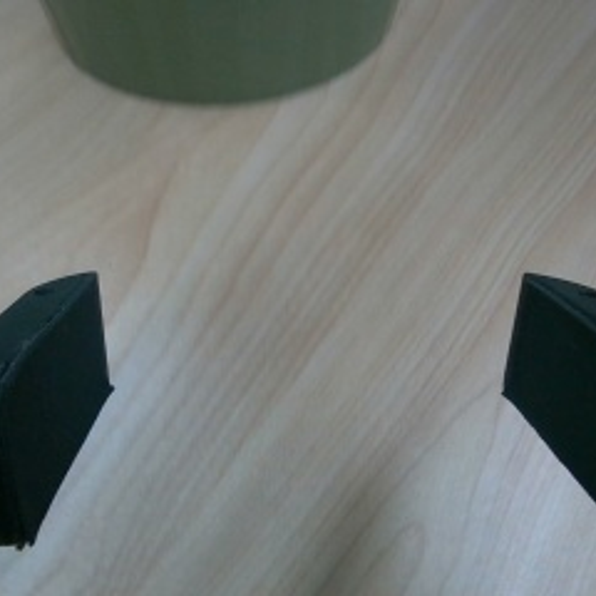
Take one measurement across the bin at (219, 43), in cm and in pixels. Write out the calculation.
Physical span ≈ 13.1 cm
Edges: (65, 52), (371, 52)
Apparent span = 371 - 65 = 306 px
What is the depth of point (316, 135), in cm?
21.0
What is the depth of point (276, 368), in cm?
15.9
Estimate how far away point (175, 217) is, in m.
0.189
